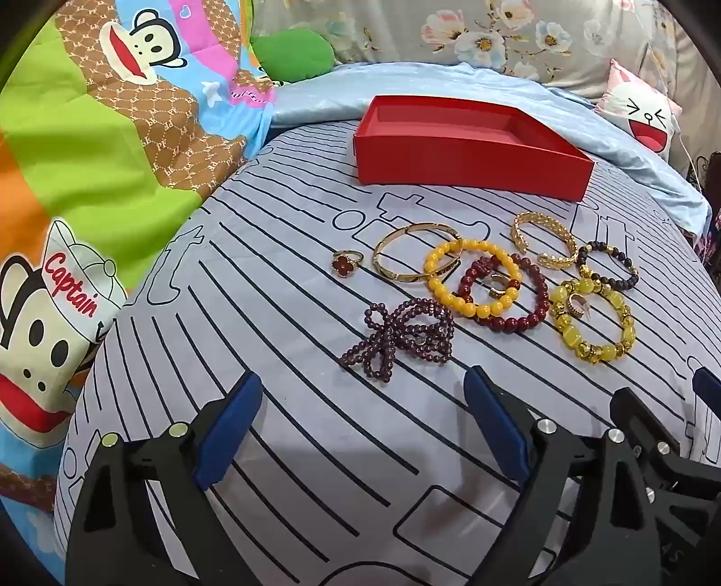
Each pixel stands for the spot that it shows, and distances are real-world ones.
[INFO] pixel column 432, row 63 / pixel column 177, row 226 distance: 117.8 cm
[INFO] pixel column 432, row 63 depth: 83.9 cm
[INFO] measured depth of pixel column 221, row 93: 37.0 cm
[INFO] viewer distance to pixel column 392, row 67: 80.0 cm
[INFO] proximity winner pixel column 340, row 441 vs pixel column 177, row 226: pixel column 340, row 441
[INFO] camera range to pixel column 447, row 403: 11.7 cm
